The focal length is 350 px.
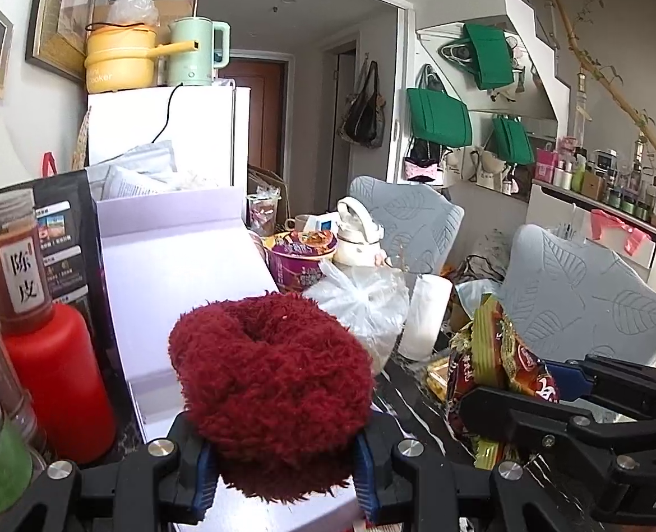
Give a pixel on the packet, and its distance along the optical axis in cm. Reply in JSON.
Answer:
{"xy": [497, 363], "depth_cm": 11.3}

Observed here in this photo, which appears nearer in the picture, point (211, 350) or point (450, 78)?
point (211, 350)

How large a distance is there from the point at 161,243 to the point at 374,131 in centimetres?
203.7

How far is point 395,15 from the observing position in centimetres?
173.8

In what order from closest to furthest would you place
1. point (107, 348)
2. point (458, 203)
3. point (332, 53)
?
point (107, 348)
point (458, 203)
point (332, 53)

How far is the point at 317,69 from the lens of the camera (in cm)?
308.9

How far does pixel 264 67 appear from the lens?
3.477 meters

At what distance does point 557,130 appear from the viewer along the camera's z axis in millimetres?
1632

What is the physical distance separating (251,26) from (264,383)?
327.2cm

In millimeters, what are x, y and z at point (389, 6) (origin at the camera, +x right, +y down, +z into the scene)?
(476, -1739, 1801)

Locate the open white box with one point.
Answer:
[261, 531]

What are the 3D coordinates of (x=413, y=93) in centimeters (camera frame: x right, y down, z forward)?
(52.8, -101.7, 180.9)

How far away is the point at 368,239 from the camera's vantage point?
0.628 meters

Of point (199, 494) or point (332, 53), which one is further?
point (332, 53)

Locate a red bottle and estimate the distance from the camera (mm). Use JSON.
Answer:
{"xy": [65, 385], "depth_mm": 220}

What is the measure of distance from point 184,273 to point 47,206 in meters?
0.201

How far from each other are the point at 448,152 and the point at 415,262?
4.967 feet

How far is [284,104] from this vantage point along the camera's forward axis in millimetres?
3645

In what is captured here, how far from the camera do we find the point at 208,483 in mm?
68

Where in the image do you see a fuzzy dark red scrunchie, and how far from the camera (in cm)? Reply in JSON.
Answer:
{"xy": [272, 379], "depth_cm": 7.9}

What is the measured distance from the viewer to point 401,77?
186.1cm
